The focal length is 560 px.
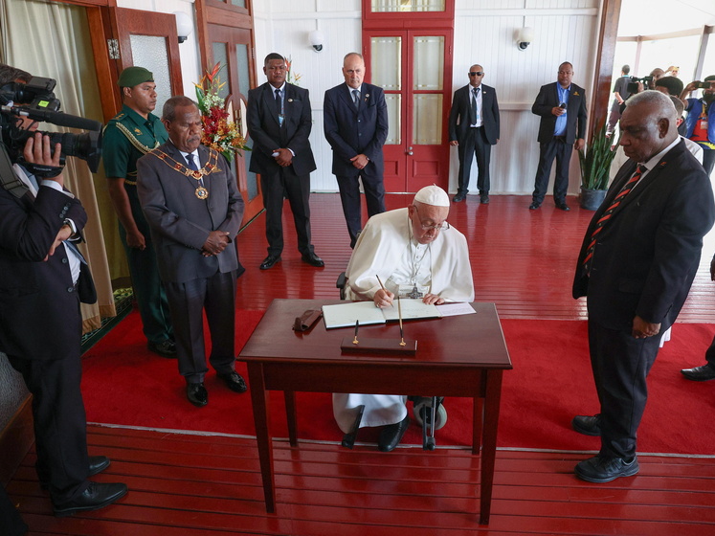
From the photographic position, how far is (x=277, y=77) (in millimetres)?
4914

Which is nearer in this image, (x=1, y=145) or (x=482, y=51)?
(x=1, y=145)

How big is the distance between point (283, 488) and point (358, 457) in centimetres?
40

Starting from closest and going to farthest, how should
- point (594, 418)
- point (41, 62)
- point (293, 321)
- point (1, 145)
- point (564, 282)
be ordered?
point (1, 145) < point (293, 321) < point (594, 418) < point (41, 62) < point (564, 282)

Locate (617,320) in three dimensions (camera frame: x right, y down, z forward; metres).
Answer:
(1.12, 0.22, 2.37)

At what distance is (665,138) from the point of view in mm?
2243

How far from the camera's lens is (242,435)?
9.63 ft

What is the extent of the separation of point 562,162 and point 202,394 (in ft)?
18.9

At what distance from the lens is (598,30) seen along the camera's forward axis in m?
7.23

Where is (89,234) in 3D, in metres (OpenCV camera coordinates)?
(-1.96, -0.25, 4.14)

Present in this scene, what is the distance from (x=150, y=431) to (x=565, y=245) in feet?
15.1

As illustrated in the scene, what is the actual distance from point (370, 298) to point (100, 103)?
297 cm

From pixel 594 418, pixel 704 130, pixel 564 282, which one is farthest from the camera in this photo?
pixel 704 130

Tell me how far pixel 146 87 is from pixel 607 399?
10.2 ft

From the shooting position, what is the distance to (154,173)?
2.83m

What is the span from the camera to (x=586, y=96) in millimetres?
7537

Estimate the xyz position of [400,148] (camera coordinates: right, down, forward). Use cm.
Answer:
(63, -175, 819)

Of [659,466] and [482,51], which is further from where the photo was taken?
[482,51]

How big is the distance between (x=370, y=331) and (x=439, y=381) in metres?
0.36

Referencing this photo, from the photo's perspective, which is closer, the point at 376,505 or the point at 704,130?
the point at 376,505

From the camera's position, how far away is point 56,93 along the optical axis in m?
3.94

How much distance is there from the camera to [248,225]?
6868mm

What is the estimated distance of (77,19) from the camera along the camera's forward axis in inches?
159
